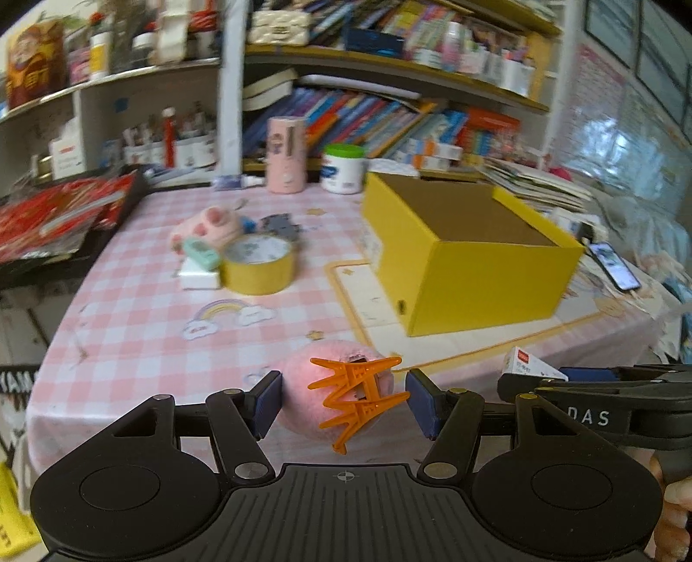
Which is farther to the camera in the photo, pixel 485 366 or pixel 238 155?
pixel 238 155

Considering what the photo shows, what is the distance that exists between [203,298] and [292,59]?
2.084ft

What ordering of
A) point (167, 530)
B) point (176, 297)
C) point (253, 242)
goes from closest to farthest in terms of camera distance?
point (167, 530) → point (176, 297) → point (253, 242)

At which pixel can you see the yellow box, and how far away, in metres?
[467,276], 0.314 metres

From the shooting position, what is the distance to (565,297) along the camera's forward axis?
0.466m

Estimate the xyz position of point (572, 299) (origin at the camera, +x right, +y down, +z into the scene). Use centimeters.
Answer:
(39.0, 0.1, 46.4)

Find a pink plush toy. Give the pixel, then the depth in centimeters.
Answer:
(207, 225), 38.9 centimeters

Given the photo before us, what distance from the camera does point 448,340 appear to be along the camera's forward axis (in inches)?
13.94

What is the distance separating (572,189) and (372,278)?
0.707 m

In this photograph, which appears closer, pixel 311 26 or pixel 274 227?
pixel 274 227

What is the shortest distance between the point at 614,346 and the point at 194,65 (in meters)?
1.067

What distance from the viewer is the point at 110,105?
2.137ft

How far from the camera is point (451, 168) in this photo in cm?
88.4

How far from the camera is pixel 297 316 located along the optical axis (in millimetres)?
359

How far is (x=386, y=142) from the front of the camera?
32.21 inches

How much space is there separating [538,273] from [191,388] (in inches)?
15.54

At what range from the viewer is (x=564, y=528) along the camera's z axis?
36 mm

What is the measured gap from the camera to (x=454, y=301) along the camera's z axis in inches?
13.13

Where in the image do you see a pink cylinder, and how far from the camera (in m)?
(285, 153), 0.611 m

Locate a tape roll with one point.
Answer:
(259, 263)

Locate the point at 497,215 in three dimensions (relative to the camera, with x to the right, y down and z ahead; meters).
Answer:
(0.261, -0.146, 0.512)
